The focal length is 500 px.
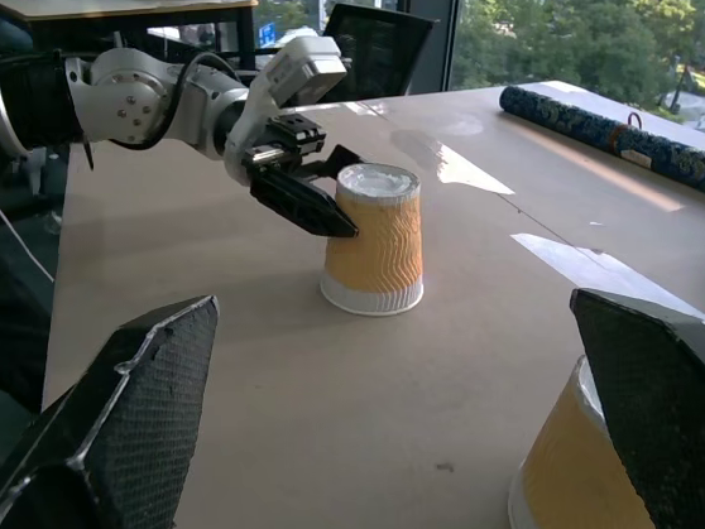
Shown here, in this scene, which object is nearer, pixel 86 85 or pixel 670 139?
pixel 86 85

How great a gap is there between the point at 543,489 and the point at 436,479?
5.4 cm

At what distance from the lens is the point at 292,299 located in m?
0.342

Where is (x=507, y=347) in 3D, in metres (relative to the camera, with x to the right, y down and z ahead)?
(0.094, 0.051, 0.306)

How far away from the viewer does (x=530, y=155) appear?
0.561m

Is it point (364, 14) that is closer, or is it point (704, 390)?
point (704, 390)

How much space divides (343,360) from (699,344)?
0.783 feet

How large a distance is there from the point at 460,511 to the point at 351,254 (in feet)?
0.522

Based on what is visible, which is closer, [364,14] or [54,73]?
[54,73]

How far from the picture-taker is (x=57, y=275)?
36.6 cm

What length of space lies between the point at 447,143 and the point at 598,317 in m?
0.529

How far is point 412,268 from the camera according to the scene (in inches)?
13.08

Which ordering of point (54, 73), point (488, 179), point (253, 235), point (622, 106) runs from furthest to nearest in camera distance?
point (622, 106) > point (488, 179) > point (253, 235) > point (54, 73)

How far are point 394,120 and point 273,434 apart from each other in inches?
19.62

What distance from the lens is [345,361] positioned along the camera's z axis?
0.297 m

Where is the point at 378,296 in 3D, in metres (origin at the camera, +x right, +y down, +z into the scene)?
(0.017, 0.021, 0.328)

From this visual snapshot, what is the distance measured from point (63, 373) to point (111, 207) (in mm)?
200

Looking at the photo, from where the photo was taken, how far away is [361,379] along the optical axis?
0.939 feet

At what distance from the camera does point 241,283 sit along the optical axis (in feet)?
1.173

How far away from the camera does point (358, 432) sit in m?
0.258

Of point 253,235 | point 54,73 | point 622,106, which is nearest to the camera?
point 54,73

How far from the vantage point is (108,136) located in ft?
1.133

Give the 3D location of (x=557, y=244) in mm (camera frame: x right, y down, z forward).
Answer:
(166, -16, 403)
